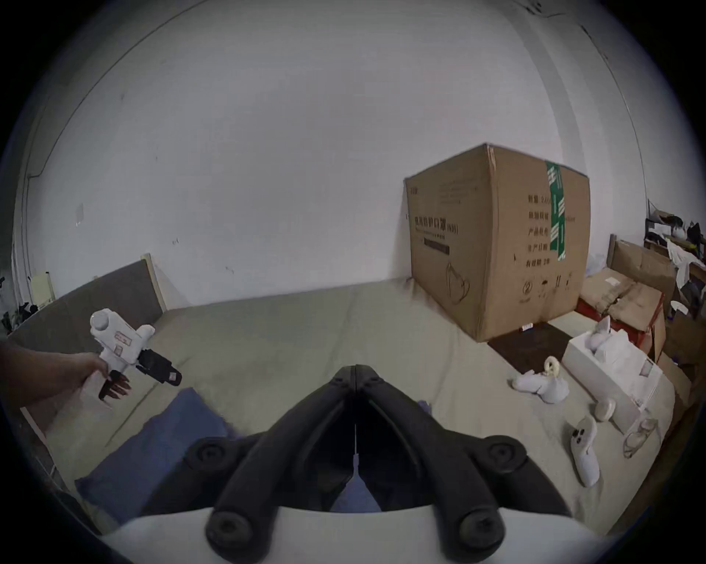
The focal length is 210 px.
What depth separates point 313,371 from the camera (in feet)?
1.49

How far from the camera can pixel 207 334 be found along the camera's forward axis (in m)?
0.66

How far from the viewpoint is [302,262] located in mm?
987

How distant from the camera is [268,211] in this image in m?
0.90

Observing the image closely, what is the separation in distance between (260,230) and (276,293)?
0.33 meters

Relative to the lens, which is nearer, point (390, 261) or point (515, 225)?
point (515, 225)

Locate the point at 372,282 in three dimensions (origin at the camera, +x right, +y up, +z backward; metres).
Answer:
(0.094, -0.003, -1.011)

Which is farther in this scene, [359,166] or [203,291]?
[203,291]

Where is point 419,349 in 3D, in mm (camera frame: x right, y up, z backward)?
(168, -169, -493)

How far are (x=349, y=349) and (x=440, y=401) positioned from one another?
26.7 centimetres

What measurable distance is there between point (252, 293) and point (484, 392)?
1059mm

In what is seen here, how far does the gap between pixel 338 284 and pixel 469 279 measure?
650mm

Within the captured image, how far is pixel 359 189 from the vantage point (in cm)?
90.2

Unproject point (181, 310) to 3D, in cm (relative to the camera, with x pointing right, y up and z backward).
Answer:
(-100.1, -16.4, -94.2)

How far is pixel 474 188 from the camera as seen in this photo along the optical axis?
1.355ft

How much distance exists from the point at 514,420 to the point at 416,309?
487 millimetres

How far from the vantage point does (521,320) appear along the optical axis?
0.47 metres

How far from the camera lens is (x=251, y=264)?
96.6 cm

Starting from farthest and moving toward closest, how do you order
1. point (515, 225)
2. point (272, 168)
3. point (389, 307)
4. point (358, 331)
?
point (272, 168)
point (389, 307)
point (358, 331)
point (515, 225)

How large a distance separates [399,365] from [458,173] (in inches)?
20.26

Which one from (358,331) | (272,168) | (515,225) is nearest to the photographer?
(515,225)

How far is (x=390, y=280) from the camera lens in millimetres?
1006

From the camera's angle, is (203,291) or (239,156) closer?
(239,156)
